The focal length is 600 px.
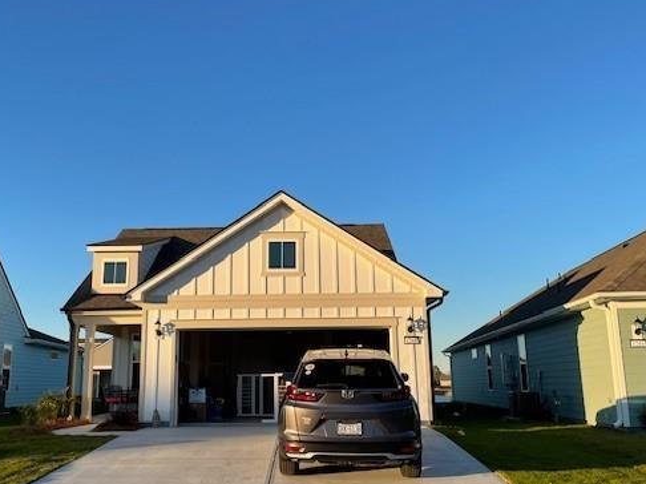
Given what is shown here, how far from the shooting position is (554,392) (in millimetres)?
18520

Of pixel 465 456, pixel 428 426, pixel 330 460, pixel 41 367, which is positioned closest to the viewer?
pixel 330 460

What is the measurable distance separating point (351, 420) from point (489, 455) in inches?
151

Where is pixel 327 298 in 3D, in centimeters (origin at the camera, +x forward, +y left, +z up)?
(1580, -11, -149)

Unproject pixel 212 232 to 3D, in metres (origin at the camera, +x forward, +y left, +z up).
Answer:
(23.42, 4.37, 0.38)

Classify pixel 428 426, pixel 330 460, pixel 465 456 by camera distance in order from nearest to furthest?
pixel 330 460 → pixel 465 456 → pixel 428 426

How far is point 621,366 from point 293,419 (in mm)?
10037

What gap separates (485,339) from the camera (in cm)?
2574

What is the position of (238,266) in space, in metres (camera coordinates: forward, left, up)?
(16.06, 2.28, -0.67)

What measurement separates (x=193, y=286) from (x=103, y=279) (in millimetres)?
4353

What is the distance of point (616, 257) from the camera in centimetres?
1914

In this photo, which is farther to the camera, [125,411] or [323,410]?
[125,411]

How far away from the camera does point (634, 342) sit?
1456 cm

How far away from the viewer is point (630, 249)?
61.1 ft

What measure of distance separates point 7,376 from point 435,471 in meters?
21.0

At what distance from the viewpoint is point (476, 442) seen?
39.0ft

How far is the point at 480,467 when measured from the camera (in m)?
9.09

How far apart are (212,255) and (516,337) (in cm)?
1206

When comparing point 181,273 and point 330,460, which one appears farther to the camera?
point 181,273

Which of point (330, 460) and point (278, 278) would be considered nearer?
point (330, 460)

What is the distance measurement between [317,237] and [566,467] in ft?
29.1

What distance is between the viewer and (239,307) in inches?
620

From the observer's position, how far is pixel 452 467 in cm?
913
